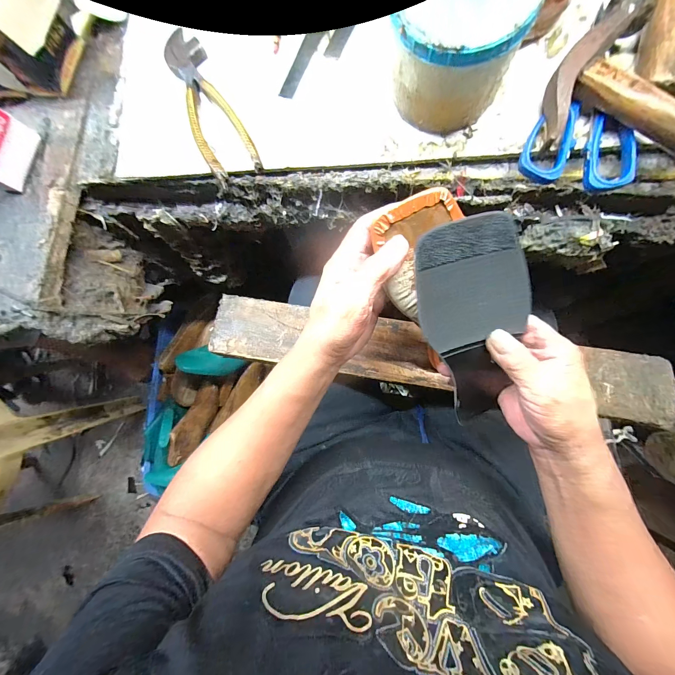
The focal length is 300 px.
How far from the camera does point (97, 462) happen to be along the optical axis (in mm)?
1065

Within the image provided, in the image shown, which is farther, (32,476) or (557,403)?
(32,476)

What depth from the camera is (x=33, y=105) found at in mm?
373

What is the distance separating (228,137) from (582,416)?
16.88 inches

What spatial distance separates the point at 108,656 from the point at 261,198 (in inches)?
14.79

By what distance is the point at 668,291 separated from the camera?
560mm

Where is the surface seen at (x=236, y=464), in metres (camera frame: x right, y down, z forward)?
(-0.096, 0.121, 0.284)

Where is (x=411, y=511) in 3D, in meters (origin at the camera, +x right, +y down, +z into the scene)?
(0.068, 0.159, 0.274)

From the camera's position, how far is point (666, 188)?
27.2 cm

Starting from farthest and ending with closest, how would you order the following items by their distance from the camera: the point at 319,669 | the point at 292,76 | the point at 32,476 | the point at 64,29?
the point at 32,476
the point at 64,29
the point at 292,76
the point at 319,669

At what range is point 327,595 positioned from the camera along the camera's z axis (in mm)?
194

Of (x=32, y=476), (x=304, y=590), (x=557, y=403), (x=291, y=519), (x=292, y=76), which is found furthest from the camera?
(x=32, y=476)

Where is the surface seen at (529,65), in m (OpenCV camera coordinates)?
(0.181, -0.256, 0.281)

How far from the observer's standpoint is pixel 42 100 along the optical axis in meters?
0.371

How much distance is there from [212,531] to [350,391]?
0.271 m

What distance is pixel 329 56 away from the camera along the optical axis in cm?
30.7

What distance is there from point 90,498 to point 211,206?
1.236 meters

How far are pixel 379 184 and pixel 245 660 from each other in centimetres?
36.6

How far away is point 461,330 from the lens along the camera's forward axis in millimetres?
245

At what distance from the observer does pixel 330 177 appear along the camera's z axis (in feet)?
1.004

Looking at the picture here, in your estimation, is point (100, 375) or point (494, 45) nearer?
point (494, 45)

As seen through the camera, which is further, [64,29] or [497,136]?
[64,29]

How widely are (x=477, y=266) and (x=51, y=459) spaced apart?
4.943 ft
